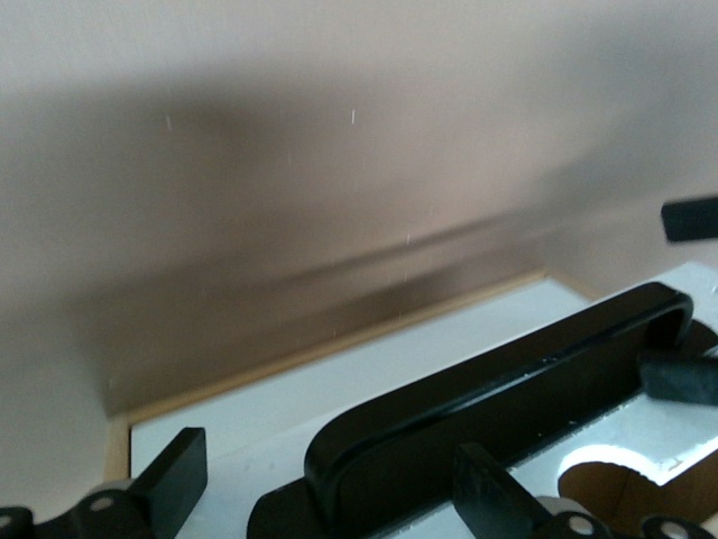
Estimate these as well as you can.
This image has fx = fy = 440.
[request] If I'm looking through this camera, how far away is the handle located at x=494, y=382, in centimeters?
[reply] 14.7
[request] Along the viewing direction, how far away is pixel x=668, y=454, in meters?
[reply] 0.163
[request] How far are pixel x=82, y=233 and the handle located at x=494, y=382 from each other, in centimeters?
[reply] 19.8
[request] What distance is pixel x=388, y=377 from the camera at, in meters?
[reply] 0.285
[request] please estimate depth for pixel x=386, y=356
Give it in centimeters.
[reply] 30.4
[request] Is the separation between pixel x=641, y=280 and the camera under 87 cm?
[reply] Yes.
